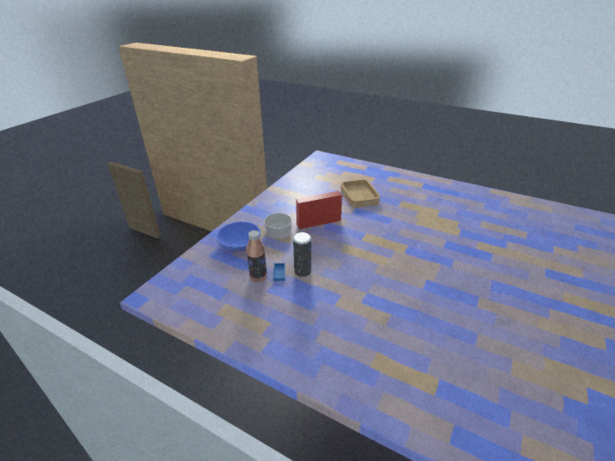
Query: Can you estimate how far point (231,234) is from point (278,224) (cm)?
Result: 17.3
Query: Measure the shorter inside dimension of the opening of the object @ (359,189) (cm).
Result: 10.6
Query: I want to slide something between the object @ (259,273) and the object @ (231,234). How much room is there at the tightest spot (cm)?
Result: 8.4
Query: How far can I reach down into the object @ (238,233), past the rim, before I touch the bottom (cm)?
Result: 3.5
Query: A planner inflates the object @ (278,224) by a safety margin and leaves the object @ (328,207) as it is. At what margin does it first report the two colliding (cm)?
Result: 2.4
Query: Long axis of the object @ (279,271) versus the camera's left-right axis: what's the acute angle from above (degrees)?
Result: 88
